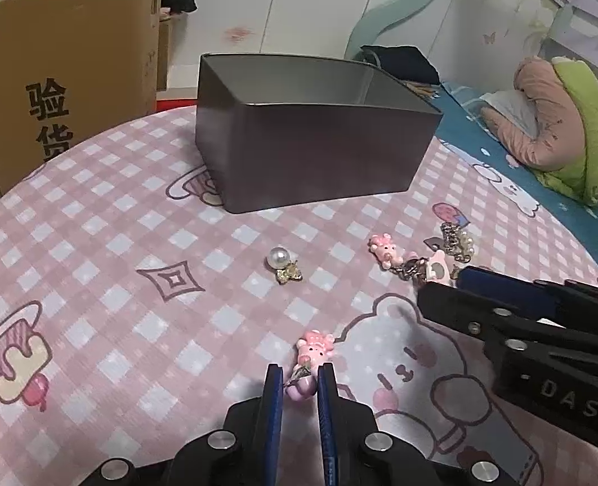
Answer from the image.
Prompt: Give me the depth of the spot at (551, 115). Reply in plain English.
Response: The depth of the spot at (551, 115) is 1080 millimetres.

Prompt: What depth would a depth sensor at the camera report for the spot at (532, 35)? Reply in plain English.
Response: From the look of it, the spot at (532, 35) is 1397 millimetres from the camera.

Prompt: How far away from the viewer does the spot at (366, 209) sit? Reply in plain English.
Response: The camera sees the spot at (366, 209) at a depth of 229 millimetres.

Prompt: Does the spot at (215, 181) lie farther from the camera than the spot at (308, 1)? (Y/N)
Response: N.

